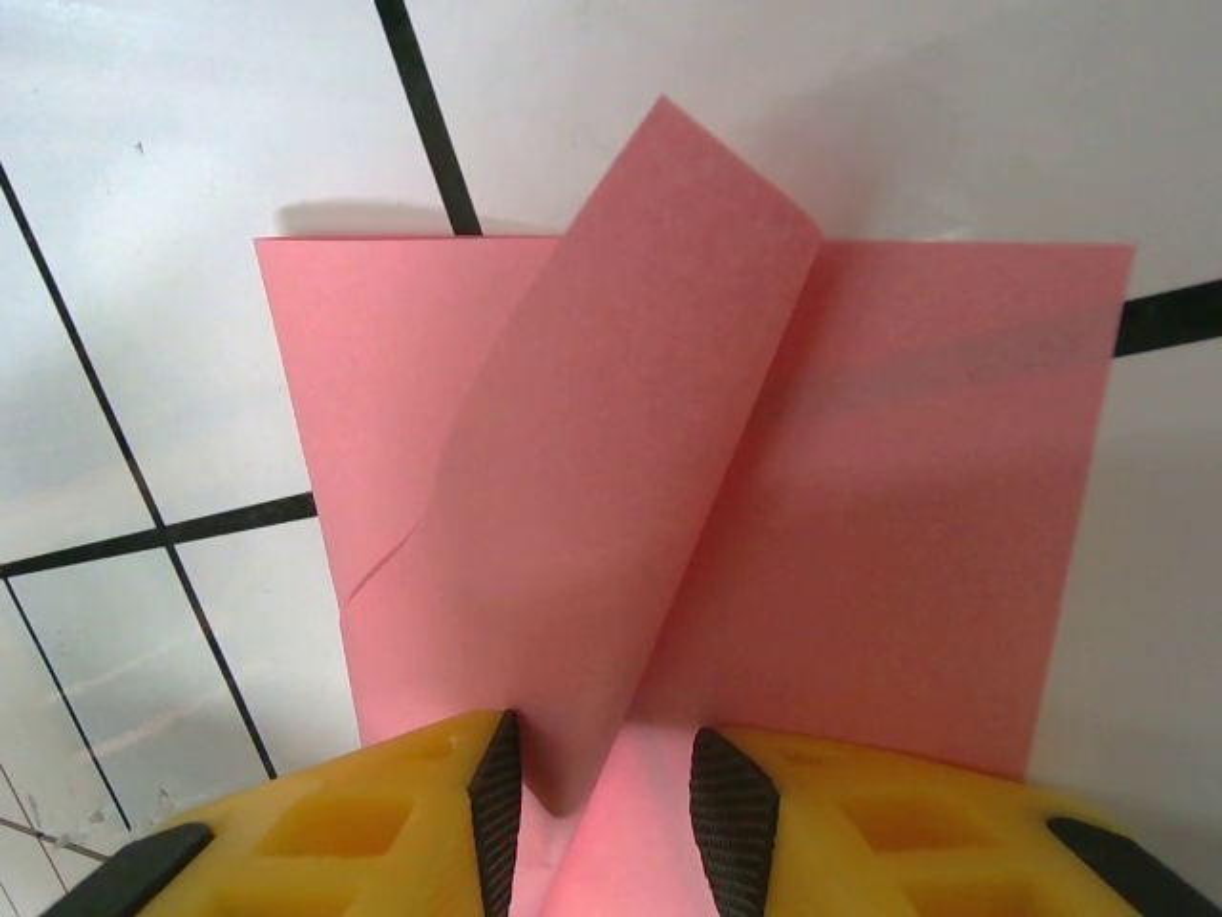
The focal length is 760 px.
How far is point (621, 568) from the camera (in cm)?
7.7
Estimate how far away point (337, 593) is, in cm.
10.9
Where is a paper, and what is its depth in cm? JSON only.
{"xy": [558, 507], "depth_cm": 7.8}
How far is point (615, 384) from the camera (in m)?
0.069
